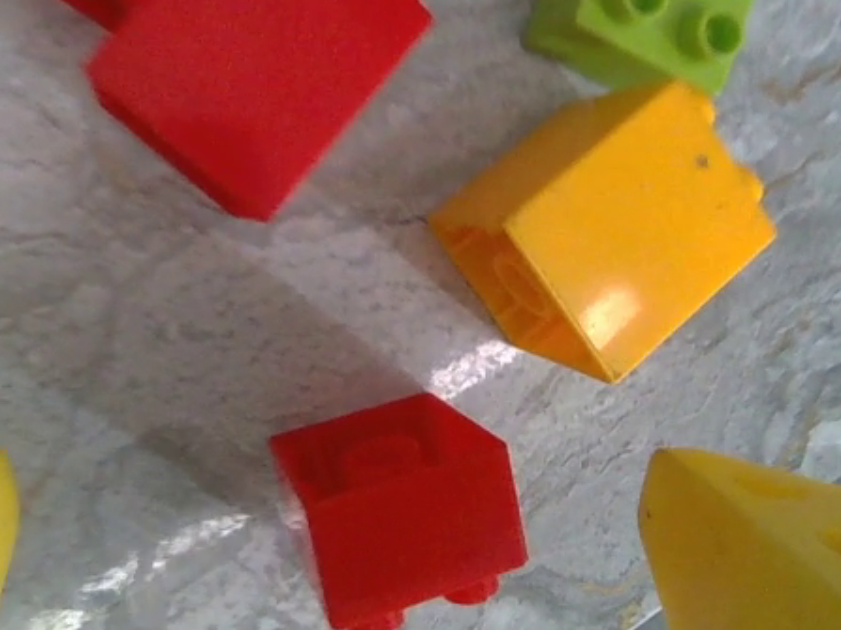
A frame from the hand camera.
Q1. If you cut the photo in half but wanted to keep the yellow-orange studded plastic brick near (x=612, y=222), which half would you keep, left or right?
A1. right

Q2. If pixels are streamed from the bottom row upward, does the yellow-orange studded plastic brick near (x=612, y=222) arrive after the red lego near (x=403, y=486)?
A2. yes

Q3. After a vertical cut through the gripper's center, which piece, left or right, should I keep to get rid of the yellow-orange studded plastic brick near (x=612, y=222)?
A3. left

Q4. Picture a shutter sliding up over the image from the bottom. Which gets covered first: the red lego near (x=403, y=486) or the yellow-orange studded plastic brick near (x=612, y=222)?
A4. the red lego

